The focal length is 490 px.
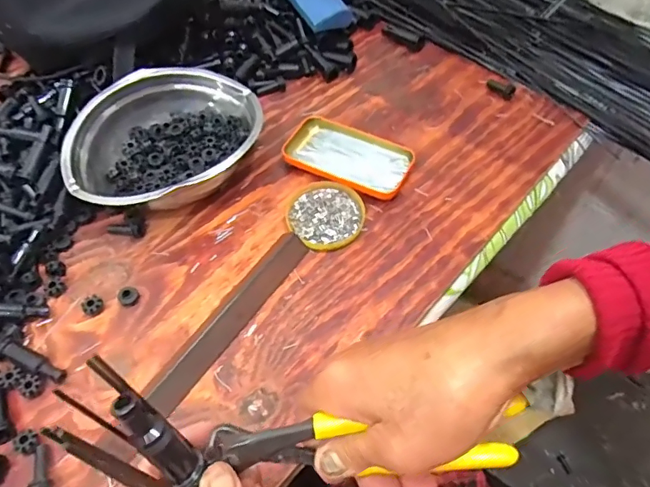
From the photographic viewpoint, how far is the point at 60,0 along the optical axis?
54.9cm

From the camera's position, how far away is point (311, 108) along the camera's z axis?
633mm

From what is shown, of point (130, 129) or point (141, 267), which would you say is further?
point (130, 129)

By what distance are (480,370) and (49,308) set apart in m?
0.435

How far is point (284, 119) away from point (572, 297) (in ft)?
1.595

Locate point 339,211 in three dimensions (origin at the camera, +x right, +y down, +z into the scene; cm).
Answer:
(1.6, -3.5, 53.5)

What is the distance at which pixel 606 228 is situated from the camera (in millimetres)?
1012

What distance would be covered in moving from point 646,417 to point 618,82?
0.897 m

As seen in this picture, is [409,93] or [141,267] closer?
[141,267]

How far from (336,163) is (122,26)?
30.6 cm

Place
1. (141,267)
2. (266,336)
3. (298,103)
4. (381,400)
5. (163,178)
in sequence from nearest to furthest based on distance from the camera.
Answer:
1. (381,400)
2. (266,336)
3. (141,267)
4. (163,178)
5. (298,103)

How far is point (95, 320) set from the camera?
47.5cm

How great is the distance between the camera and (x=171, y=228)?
0.544m

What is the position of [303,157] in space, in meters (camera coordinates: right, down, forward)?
(-0.025, -0.104, 0.591)

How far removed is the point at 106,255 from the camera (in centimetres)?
52.1

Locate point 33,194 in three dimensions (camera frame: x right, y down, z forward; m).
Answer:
(-0.314, -0.053, 0.526)

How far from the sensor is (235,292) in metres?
0.484

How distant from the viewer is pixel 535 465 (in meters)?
1.107

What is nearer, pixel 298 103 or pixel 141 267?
pixel 141 267

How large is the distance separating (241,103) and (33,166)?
0.241 m

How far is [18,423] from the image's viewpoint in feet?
1.401

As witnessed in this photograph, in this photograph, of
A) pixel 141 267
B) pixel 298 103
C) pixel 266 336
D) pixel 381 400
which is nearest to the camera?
pixel 381 400

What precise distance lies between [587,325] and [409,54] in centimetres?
58.1
